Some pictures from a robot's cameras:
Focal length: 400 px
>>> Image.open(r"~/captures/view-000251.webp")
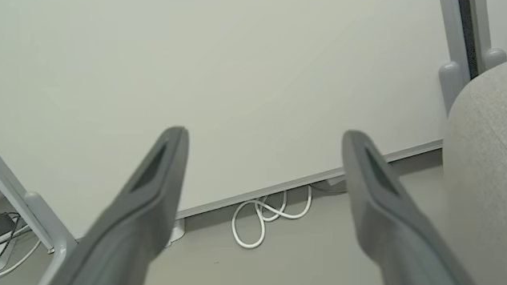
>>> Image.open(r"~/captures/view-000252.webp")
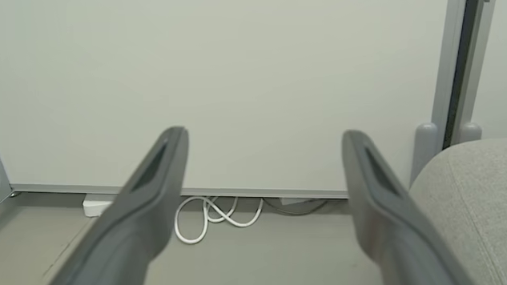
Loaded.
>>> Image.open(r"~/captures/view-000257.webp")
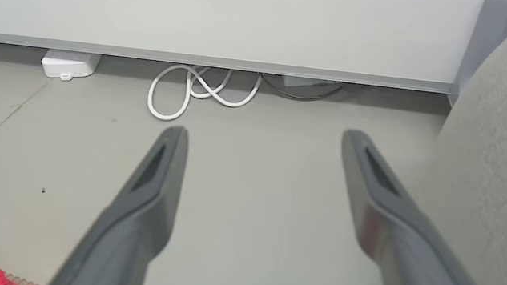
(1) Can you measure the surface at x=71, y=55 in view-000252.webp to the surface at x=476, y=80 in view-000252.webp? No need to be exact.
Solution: About 78 centimeters.
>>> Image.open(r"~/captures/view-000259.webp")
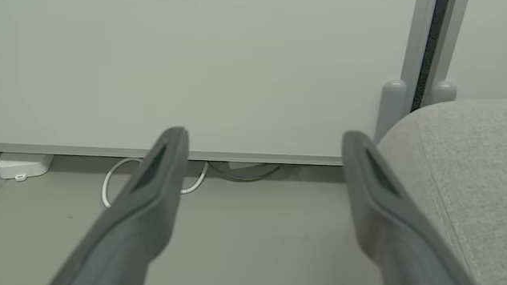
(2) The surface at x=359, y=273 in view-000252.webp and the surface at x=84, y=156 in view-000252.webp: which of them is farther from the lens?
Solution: Looks like the surface at x=84, y=156 in view-000252.webp.
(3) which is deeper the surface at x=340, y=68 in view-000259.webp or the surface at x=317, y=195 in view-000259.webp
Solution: The surface at x=317, y=195 in view-000259.webp is further.
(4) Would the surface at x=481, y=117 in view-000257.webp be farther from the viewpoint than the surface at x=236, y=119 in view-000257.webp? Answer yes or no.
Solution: No
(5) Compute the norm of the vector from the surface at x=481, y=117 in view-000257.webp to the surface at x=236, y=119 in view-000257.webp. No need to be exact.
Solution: approx 45 centimeters
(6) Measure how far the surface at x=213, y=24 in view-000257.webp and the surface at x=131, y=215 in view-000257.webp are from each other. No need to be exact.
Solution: They're about 59 centimeters apart.
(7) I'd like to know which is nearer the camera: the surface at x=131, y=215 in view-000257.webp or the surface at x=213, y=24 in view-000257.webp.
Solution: The surface at x=131, y=215 in view-000257.webp is closer.
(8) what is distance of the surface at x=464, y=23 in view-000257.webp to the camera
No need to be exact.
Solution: Approximately 54 centimeters.
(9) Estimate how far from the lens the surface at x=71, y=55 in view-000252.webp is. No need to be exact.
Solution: 77 centimeters from the camera.
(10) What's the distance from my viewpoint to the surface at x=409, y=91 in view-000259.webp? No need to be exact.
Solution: About 66 centimeters.
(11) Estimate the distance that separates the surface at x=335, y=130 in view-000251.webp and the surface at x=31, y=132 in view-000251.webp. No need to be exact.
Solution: Roughly 66 centimeters in a straight line.
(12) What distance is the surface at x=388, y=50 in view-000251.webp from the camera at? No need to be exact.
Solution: It's 71 centimeters away.
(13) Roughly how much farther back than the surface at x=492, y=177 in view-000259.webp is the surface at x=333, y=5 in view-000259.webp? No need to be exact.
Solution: That's about 31 centimeters.
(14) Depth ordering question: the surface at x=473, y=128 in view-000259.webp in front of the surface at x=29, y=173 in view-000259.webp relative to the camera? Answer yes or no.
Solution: Yes
